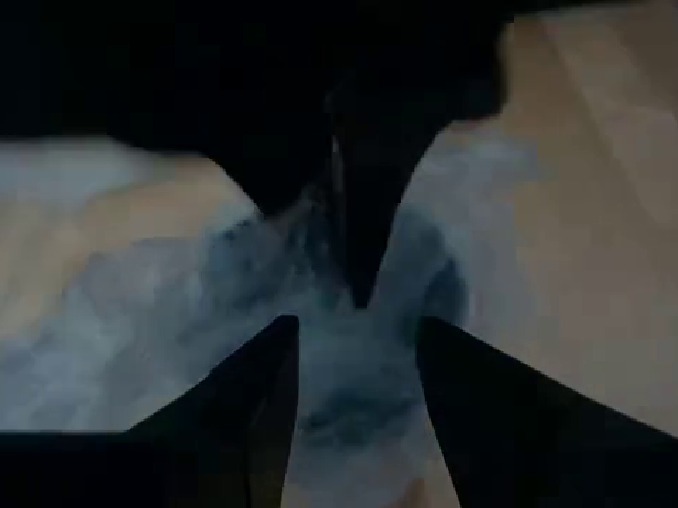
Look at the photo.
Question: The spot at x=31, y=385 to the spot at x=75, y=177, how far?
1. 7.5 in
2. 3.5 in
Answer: 1. 7.5 in

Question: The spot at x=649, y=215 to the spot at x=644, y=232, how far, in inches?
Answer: 0.5 in

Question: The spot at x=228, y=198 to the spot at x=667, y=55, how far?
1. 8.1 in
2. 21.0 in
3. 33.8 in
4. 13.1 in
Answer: 4. 13.1 in

